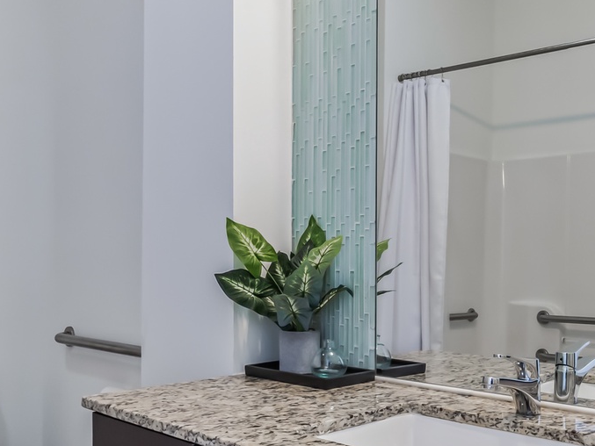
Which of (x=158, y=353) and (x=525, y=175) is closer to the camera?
(x=525, y=175)

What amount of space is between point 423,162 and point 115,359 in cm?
132

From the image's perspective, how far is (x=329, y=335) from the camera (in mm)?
1708

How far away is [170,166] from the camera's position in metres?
1.86

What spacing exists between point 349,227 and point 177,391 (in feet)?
1.75

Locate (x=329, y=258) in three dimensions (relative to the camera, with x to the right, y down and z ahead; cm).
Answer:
(7, 8, 160)

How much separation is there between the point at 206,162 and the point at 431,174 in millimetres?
543

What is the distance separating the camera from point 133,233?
2381mm

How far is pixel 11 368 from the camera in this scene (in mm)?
2691

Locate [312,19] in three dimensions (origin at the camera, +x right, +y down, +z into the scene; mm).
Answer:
(42, -492, 1780)

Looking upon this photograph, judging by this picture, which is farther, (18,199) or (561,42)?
(18,199)

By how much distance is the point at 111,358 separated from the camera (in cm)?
241

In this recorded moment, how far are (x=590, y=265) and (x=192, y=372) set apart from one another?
968 millimetres

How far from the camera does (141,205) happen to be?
2330mm

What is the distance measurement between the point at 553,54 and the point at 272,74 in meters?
0.69

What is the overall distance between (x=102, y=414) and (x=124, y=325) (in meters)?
0.97

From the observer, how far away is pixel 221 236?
1699 mm

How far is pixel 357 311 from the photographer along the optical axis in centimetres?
166

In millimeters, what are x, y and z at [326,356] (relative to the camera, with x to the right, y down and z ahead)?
(69, 304, 1612)

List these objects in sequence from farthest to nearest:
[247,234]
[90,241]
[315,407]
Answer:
1. [90,241]
2. [247,234]
3. [315,407]

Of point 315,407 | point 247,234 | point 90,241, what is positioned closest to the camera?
point 315,407

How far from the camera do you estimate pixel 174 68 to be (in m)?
1.87

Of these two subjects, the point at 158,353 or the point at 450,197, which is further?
the point at 158,353
